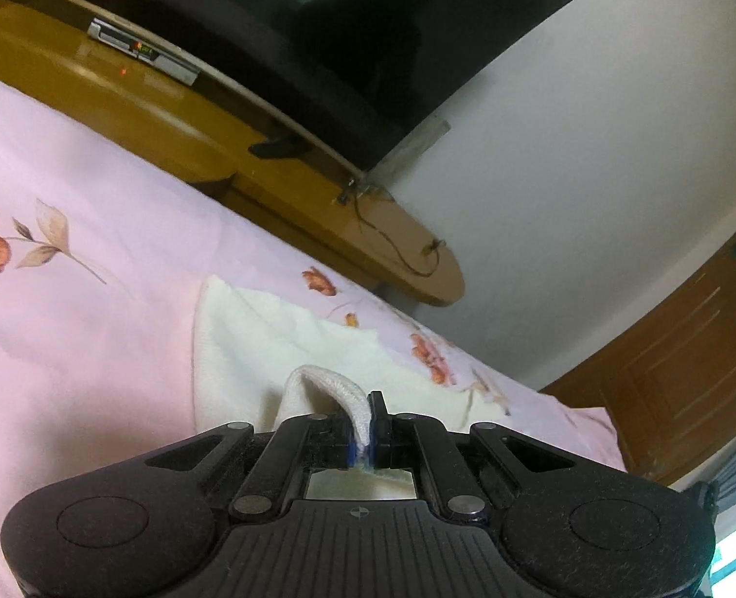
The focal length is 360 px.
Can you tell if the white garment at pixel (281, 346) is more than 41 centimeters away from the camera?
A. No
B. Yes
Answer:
A
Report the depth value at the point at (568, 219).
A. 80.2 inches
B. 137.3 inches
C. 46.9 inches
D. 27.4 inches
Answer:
C
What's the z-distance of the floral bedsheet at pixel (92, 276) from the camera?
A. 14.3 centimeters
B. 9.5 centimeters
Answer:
A
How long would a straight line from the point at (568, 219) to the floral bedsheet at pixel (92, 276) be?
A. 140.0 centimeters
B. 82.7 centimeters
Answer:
A
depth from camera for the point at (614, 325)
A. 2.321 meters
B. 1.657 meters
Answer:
B
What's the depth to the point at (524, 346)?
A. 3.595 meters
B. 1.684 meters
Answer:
B
